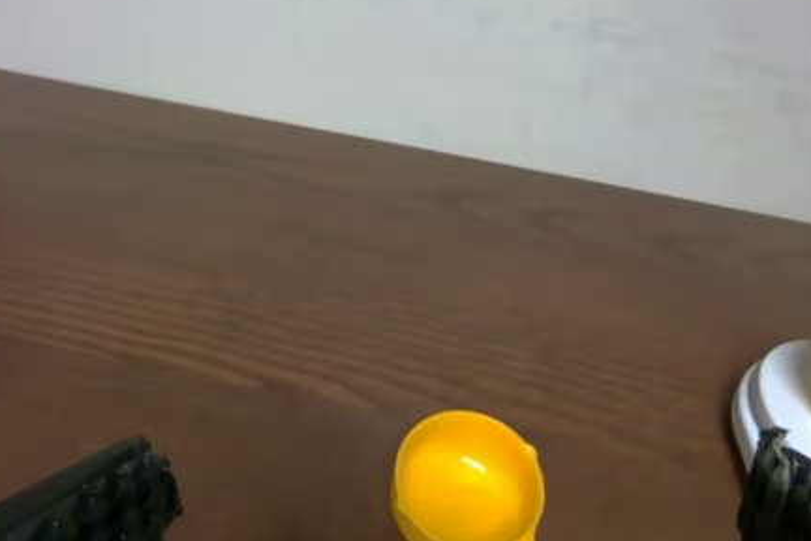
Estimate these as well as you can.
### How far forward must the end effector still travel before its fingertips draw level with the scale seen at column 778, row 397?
That'd be 19.3 centimeters.

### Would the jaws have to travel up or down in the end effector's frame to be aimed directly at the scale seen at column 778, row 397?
The gripper should go down.

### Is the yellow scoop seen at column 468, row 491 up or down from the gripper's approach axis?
Move down.

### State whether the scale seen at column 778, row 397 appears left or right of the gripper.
Right!

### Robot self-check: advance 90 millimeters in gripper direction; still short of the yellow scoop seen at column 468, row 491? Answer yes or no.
Yes

